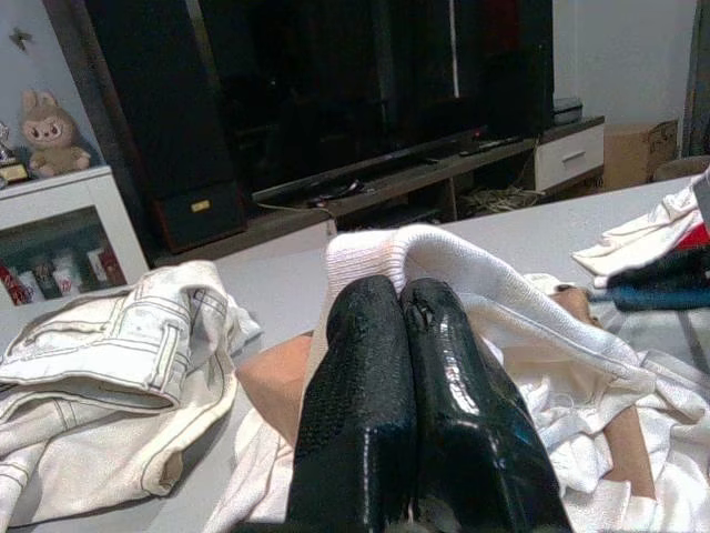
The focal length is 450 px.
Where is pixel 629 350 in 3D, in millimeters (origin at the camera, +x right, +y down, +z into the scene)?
(125, 40, 204)

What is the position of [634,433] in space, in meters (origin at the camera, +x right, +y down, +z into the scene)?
(0.135, 0.083, 0.217)

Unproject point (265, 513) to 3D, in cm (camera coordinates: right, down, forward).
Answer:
(-5.0, 13.5, 24.0)

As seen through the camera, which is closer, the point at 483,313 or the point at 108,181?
the point at 483,313

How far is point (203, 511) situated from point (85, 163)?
1261mm

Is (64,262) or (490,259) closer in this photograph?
(490,259)

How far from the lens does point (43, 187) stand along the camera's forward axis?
994 mm

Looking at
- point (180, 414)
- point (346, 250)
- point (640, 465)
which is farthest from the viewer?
point (180, 414)

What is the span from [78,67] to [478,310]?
1.492 metres

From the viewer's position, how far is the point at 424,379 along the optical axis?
0.216ft

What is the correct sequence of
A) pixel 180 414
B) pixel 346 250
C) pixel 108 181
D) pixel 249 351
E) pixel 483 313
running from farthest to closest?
pixel 108 181 > pixel 249 351 > pixel 180 414 > pixel 483 313 > pixel 346 250

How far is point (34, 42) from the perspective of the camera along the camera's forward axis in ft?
3.993

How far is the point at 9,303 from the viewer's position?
3.295 ft

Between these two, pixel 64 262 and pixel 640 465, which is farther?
pixel 64 262

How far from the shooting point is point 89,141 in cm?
131.0

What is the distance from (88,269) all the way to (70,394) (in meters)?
0.976

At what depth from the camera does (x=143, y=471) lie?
0.293m

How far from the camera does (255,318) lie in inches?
21.43

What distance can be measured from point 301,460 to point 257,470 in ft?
0.759

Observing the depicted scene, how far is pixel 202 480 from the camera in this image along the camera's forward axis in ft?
1.006

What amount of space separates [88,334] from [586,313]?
361 mm

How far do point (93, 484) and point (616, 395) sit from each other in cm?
33.3

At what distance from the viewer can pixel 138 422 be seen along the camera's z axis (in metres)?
0.339
